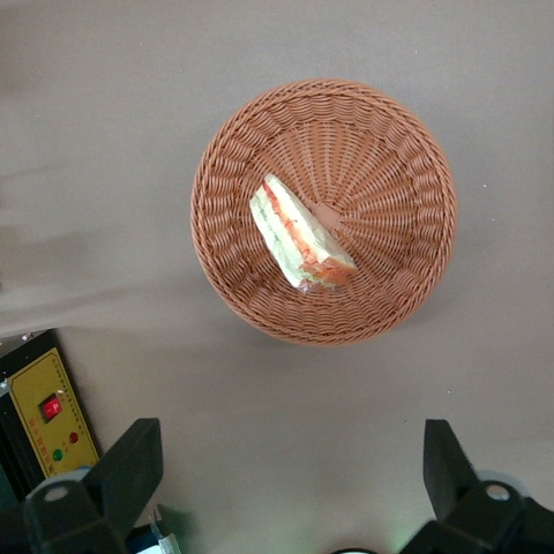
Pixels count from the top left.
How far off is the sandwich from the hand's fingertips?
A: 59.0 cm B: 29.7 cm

B

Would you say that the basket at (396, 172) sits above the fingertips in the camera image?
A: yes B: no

A

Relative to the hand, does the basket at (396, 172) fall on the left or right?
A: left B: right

B

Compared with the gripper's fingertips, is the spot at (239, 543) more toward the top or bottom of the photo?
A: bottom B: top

A

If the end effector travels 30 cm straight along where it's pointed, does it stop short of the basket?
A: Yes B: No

A

